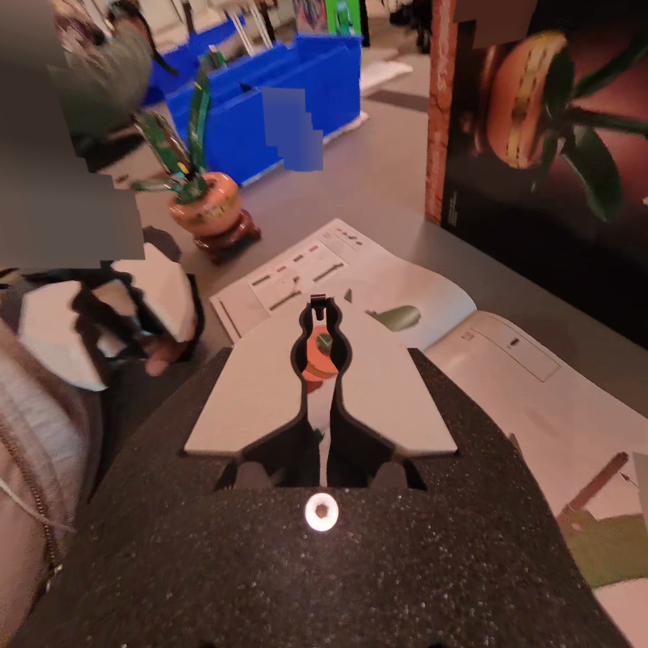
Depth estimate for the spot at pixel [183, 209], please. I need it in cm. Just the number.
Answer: 29.2
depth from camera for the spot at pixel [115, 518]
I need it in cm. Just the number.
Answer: 5.2
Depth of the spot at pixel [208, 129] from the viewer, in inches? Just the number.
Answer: 14.5
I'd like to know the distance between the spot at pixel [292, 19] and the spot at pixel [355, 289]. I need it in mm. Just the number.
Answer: 5799
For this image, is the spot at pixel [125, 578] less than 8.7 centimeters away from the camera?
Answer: yes
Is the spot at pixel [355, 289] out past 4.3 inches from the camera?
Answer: yes
